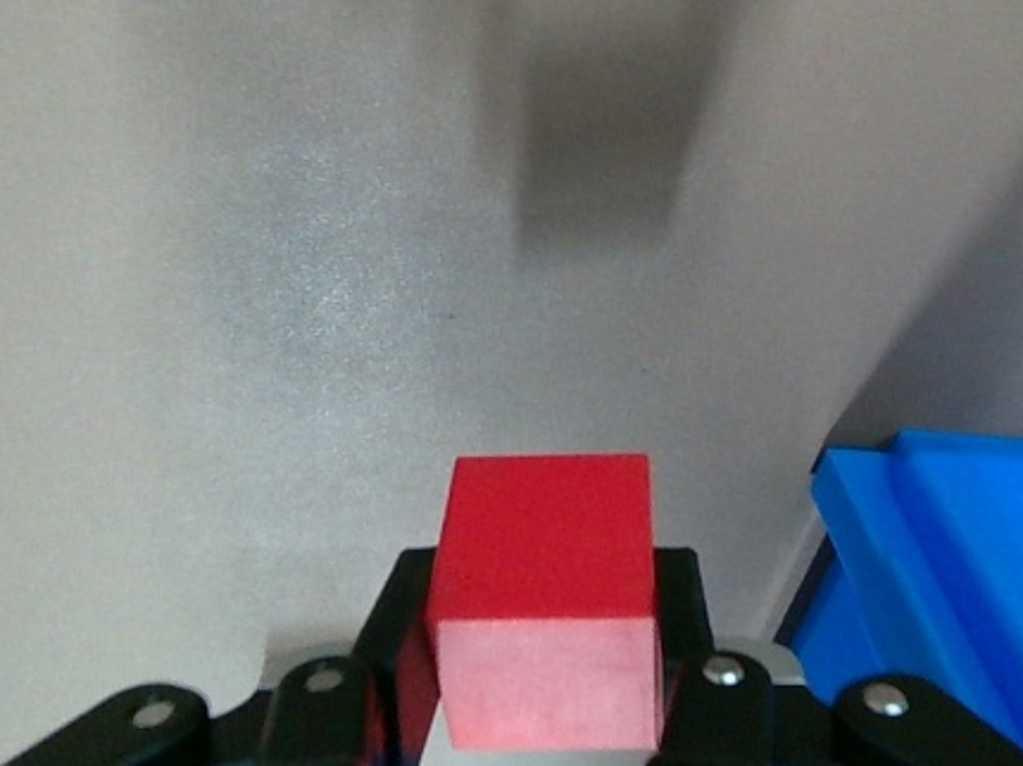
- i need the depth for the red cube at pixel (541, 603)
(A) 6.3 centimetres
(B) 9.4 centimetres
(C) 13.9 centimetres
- C
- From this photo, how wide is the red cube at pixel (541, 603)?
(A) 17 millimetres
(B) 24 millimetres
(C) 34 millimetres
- C
